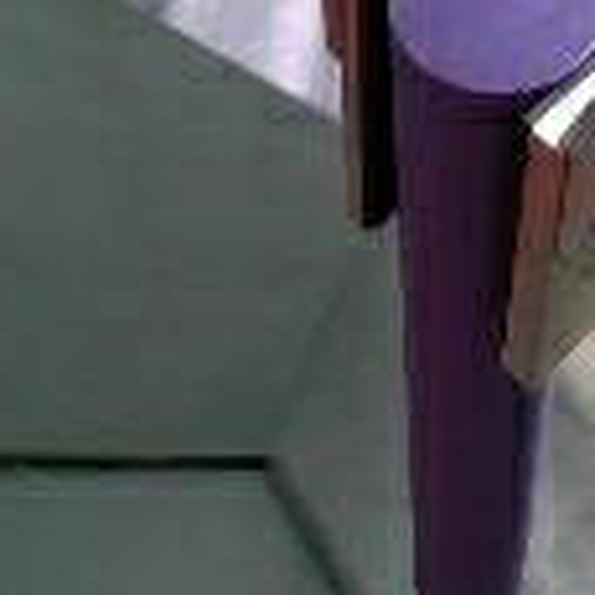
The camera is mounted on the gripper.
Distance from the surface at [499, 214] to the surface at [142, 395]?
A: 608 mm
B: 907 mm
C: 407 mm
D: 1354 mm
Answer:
C
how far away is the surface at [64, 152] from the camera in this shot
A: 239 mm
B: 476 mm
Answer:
B
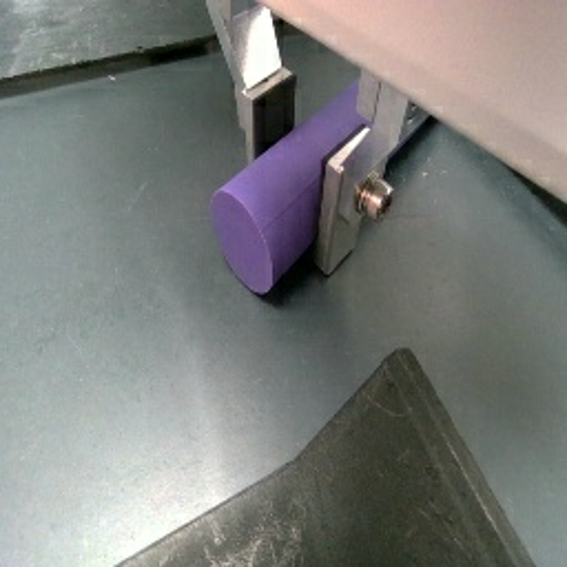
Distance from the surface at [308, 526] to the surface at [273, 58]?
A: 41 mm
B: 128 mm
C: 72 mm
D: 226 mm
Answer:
B
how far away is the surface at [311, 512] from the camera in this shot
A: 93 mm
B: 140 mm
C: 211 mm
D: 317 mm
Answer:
A
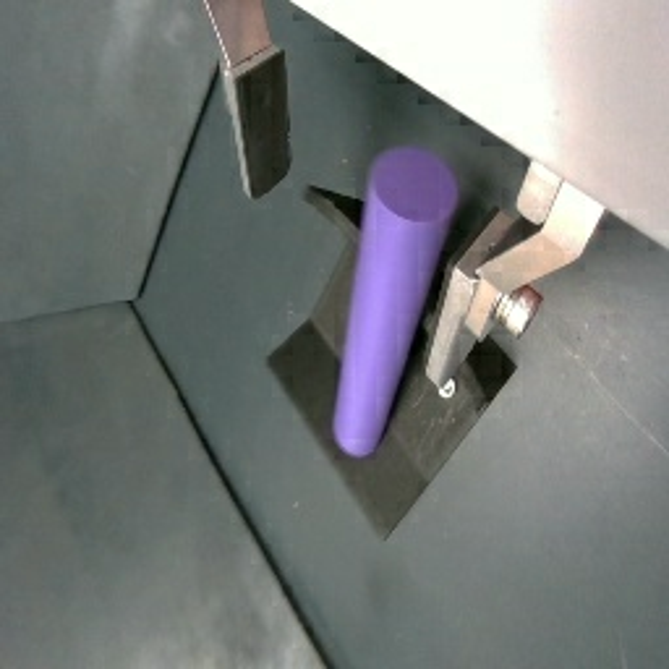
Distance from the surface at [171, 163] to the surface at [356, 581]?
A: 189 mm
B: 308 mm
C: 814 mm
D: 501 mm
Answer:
B
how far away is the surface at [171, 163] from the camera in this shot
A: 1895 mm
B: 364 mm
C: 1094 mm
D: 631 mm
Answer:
B
